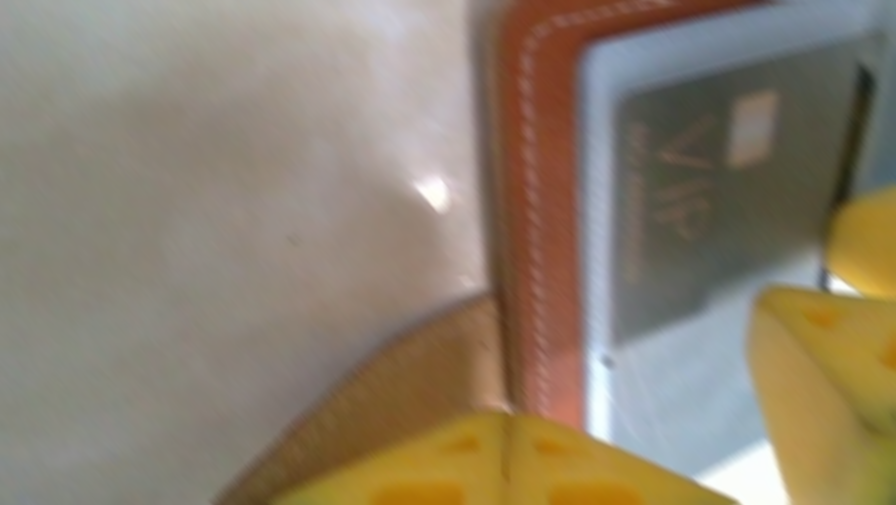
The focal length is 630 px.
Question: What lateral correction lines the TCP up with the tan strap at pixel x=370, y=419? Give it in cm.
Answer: 1.9 to the left

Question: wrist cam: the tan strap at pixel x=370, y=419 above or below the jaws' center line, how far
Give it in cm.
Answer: 0.8 up

